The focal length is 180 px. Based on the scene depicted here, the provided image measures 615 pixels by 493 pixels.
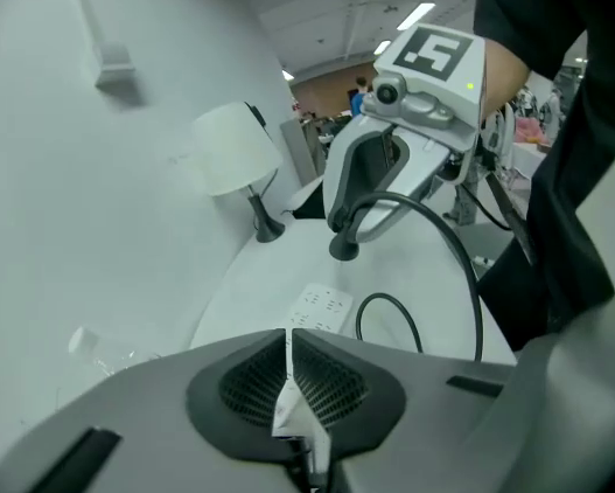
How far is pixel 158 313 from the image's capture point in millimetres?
253

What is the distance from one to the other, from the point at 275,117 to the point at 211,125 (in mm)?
932

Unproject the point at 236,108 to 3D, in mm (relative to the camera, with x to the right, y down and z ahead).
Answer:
(-142, -292, 294)

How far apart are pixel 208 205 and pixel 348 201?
41.0 cm

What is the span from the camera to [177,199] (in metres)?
0.327

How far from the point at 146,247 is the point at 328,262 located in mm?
371

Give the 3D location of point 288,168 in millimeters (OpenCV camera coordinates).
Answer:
(-113, -498, 1067)

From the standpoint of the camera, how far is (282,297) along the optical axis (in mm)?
348

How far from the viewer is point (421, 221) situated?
0.387 meters

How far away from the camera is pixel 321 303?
0.927 ft

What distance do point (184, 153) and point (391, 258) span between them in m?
0.535

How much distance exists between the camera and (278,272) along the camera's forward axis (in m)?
0.404

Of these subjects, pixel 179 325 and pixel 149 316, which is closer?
pixel 149 316

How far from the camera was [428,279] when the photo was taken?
0.281 metres

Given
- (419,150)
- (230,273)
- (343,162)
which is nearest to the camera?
(419,150)

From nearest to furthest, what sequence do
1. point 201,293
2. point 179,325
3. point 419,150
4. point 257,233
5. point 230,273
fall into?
point 419,150
point 179,325
point 201,293
point 230,273
point 257,233

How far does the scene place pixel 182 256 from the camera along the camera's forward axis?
1.076ft

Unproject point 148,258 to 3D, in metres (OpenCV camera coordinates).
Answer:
(-0.294, 0.024, 0.253)

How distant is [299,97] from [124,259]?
16.978ft

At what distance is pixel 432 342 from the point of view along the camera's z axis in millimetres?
209

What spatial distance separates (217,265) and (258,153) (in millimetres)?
298

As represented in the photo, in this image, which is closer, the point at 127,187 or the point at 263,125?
the point at 127,187

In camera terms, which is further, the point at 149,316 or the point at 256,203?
the point at 256,203
